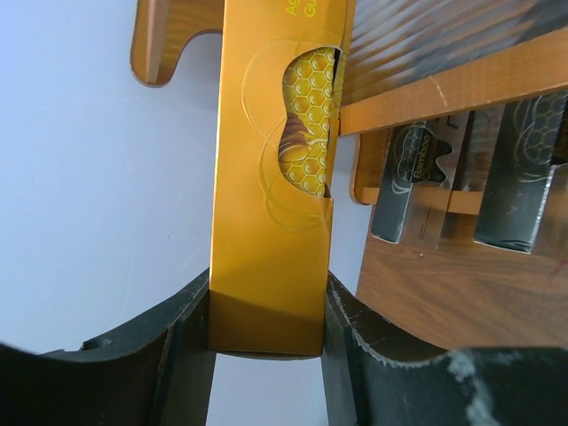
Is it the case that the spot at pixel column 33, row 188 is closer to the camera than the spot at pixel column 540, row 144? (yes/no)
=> no
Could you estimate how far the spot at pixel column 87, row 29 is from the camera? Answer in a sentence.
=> I'd say 33.1 centimeters.
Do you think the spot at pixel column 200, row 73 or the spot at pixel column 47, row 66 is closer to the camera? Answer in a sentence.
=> The spot at pixel column 47, row 66 is closer.
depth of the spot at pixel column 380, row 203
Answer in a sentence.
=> The spot at pixel column 380, row 203 sits about 32.8 centimeters away.
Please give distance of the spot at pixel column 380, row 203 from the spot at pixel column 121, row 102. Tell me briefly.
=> Looks like 28.0 centimeters.
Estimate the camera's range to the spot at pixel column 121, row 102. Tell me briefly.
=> Roughly 35.2 centimeters from the viewpoint.
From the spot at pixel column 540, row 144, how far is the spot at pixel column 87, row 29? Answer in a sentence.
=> I'd say 39.4 centimeters.
